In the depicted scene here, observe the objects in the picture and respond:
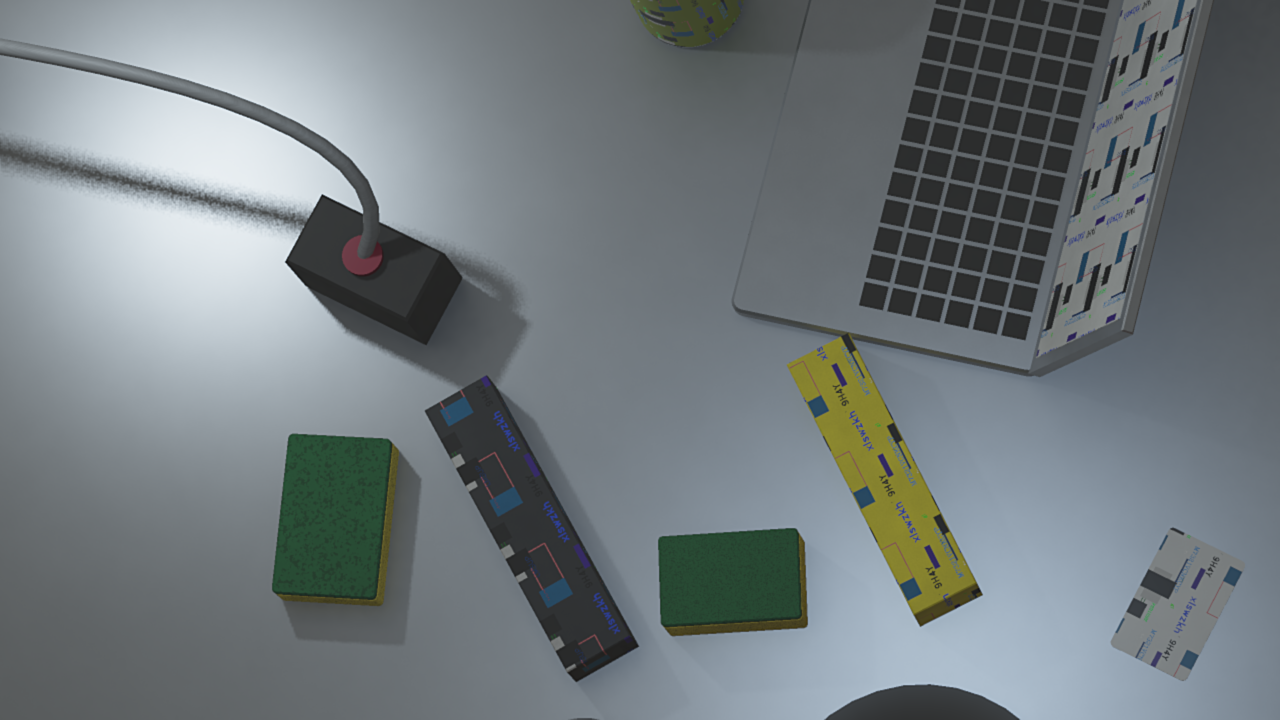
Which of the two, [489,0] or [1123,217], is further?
[489,0]

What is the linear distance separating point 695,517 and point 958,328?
0.209 metres

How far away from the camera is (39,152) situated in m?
3.462

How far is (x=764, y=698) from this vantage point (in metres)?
3.290

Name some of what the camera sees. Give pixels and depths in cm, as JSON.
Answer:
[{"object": "box", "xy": [884, 480], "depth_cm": 327.2}]

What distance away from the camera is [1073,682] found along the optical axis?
3.260 m

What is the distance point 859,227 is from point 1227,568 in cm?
32.8

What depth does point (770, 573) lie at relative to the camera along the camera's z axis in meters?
3.271

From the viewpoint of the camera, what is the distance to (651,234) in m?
3.378

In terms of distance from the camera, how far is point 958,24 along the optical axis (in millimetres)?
3366

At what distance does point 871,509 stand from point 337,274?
38.1 centimetres

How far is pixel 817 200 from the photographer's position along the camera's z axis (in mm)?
3353

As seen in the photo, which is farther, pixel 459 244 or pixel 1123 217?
pixel 459 244

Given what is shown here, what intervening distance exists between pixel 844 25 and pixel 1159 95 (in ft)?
0.888

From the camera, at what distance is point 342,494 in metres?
3.340

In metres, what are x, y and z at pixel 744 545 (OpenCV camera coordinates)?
(0.067, 0.118, 3.279)

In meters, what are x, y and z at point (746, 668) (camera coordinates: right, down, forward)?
(0.068, 0.198, 3.297)
